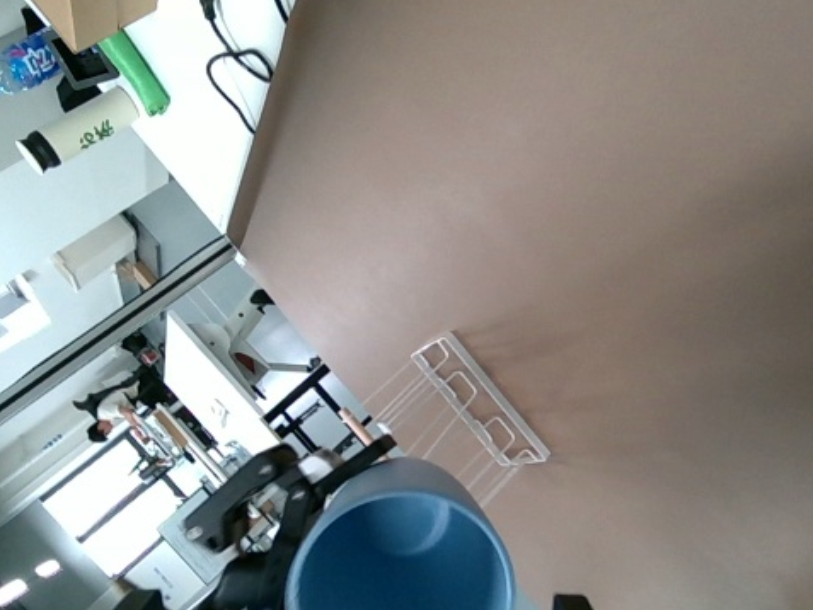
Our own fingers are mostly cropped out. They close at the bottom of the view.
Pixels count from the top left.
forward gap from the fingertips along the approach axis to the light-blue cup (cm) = 9.6
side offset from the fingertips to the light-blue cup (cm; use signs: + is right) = 0.9
